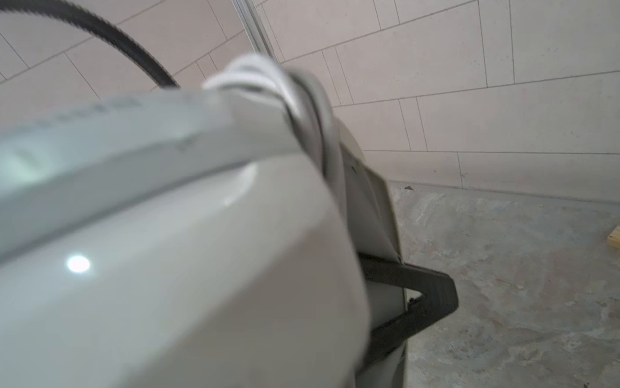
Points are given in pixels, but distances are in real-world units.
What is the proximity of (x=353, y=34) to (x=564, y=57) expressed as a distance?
0.334 metres

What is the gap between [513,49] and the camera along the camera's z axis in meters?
0.476

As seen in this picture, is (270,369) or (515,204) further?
(515,204)

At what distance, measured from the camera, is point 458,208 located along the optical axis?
2.028ft

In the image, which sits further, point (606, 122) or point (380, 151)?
point (380, 151)

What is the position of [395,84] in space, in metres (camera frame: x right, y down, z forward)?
(0.171, -0.207, 0.625)

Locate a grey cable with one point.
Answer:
[304, 109]

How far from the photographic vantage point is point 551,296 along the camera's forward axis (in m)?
0.442

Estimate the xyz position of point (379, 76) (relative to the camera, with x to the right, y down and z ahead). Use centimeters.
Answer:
(14.0, -22.7, 63.4)

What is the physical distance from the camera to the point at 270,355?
0.060m

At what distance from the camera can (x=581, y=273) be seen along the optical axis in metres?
0.450

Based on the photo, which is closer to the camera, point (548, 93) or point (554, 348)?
point (554, 348)

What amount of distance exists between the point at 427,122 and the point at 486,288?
31.3 cm

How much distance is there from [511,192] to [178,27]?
0.753 m

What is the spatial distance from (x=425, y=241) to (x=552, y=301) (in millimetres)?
197

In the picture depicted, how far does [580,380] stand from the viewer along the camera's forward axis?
0.367 m

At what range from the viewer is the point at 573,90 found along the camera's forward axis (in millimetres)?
468

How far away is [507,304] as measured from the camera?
45.5 centimetres
